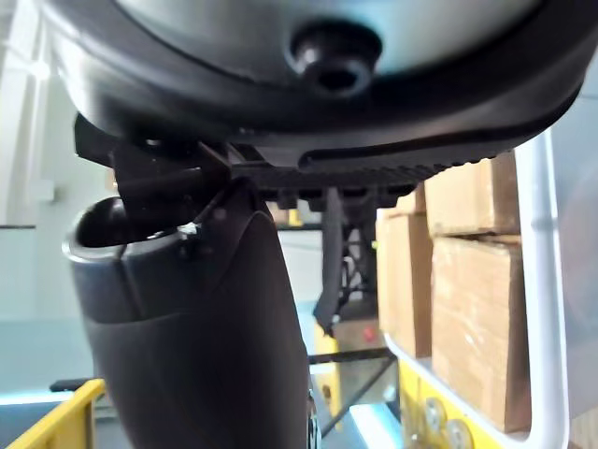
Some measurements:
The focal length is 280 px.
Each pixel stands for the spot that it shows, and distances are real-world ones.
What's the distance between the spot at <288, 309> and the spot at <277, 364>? 1.3 cm.
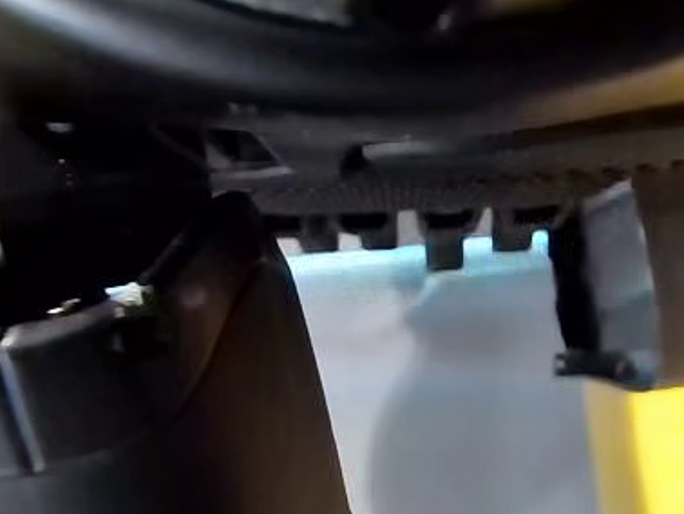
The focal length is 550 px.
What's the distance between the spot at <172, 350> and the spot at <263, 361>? 1.6 cm.
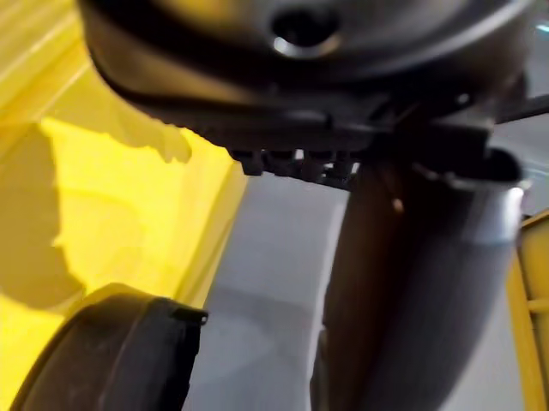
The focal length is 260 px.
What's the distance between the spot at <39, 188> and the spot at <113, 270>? 8.4 cm.
